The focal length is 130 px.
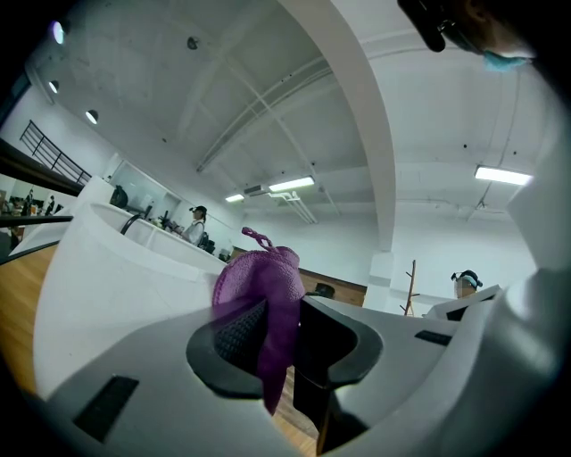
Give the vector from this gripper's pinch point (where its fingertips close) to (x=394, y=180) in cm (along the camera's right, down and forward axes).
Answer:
(97.0, -48.6, 84.3)

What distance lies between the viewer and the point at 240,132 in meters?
2.451

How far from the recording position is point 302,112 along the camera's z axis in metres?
1.802

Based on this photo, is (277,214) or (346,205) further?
(277,214)

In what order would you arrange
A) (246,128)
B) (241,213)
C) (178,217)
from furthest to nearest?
(241,213) > (178,217) > (246,128)

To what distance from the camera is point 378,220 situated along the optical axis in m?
1.557

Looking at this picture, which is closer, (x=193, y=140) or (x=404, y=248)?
(x=404, y=248)

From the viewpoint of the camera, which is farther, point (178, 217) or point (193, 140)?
point (178, 217)

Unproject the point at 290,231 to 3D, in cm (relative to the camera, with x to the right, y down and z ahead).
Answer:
(21.2, 6.1, 427.7)

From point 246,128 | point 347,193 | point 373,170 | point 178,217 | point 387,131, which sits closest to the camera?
point 387,131

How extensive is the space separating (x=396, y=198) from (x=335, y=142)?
171.3 cm

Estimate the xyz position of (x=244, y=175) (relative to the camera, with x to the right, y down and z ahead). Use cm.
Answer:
(-131.2, -180.0, 418.6)

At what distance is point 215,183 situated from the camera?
536.1 cm

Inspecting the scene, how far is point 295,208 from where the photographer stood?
3494mm

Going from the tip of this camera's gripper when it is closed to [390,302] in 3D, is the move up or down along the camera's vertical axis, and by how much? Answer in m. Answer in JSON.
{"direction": "down", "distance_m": 1.320}

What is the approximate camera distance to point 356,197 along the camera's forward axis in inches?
112.25

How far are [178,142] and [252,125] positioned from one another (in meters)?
3.555

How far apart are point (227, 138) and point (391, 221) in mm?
3893

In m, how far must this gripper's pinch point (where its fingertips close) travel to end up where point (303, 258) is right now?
3.622

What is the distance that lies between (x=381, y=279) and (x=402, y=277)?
18.50 inches

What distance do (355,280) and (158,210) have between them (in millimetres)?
7147

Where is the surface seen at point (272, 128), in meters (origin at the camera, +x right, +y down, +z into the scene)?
(-0.222, -2.011, 2.318)

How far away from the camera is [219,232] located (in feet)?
18.562

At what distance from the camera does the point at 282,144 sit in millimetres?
2585

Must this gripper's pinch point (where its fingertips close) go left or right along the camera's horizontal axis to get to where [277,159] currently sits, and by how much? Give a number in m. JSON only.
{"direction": "left", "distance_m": 0.171}

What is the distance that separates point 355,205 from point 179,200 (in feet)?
20.818

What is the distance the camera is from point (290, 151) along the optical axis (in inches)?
105.58
